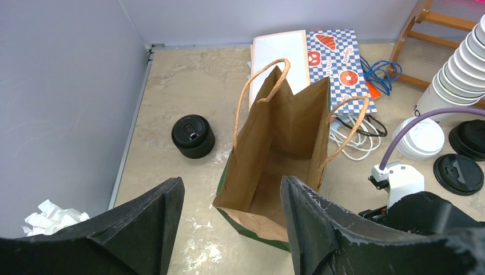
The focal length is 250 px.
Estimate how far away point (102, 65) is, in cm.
56.4
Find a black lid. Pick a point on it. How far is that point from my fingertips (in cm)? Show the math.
Where the fingertips would meet: pixel (233, 181), depth ≈ 14.8 cm
Black lid: pixel (458, 173), depth ≈ 49.9 cm
Forward = object depth − fingertip depth = 49.9 − 14.8 = 35.1 cm
Right of the fingertips ≈ 44.5 cm
Down from the fingertips ≈ 4.4 cm
Distance = √(forward² + right² + down²) = √(35.1² + 44.5² + 4.4²) = 56.8 cm
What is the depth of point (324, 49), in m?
0.646
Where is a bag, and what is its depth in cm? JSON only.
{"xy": [282, 138], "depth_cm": 47.5}
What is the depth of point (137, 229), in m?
0.086
